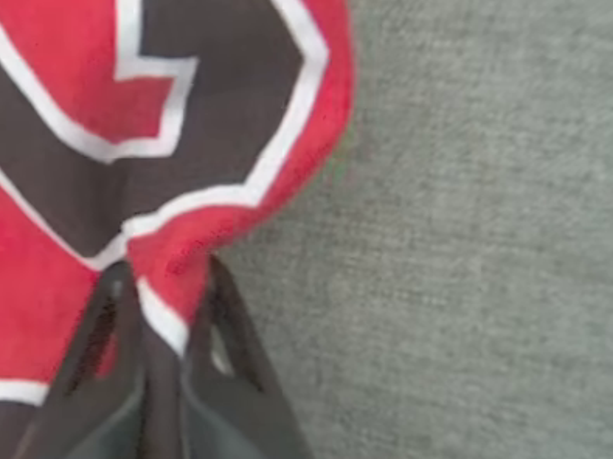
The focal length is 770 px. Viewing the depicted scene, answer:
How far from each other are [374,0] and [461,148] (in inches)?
1.07

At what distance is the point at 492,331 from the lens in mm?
114

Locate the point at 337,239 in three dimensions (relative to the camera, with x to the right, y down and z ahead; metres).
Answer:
(0.004, 0.001, 0.118)

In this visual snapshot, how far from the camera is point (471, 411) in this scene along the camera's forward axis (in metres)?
0.113

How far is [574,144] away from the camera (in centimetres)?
11.6

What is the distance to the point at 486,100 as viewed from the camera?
0.119 m

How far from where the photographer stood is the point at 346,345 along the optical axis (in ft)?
0.381

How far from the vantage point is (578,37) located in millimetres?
118

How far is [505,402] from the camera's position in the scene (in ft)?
0.368

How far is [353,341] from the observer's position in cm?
11.6

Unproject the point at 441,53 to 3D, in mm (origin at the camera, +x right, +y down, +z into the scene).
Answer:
(19, -26, 121)

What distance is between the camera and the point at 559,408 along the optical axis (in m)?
0.111

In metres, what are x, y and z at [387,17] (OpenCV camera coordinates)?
(0.012, -0.033, 0.123)
